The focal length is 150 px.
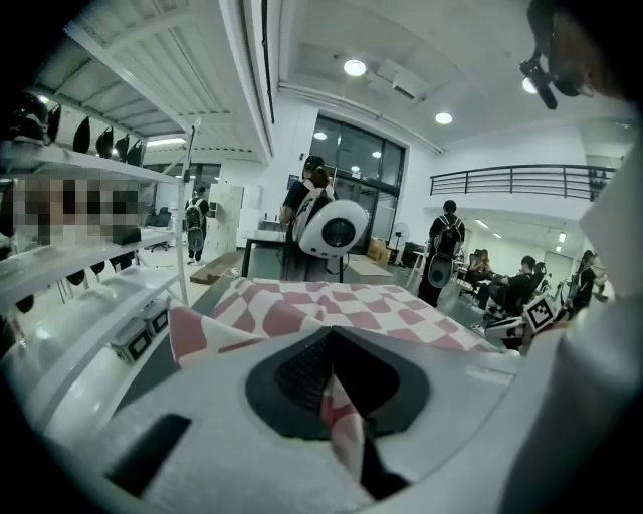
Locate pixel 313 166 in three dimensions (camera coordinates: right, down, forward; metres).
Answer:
(-0.100, -0.707, 1.102)

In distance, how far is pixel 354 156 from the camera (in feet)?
15.273

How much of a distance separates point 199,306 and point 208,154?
4.668 metres

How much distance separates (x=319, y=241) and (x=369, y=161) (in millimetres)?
5388

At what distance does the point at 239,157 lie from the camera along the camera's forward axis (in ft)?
11.665

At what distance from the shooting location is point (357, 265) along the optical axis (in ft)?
13.053

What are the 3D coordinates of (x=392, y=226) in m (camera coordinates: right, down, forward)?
(2.566, -1.123, 5.608)

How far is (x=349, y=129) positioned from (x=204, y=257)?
597.4 centimetres

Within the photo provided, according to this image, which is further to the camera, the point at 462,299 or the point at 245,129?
the point at 462,299

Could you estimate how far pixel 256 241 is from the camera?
4.377 feet

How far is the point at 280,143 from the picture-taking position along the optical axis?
3766 millimetres

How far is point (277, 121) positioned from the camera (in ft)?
11.677

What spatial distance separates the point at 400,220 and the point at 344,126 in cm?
392.5

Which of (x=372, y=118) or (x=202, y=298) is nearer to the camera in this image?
(x=202, y=298)

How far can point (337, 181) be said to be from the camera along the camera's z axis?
4.722m

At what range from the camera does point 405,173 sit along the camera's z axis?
4.999 metres

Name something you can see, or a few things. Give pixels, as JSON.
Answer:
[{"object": "cloth", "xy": [341, 407]}]
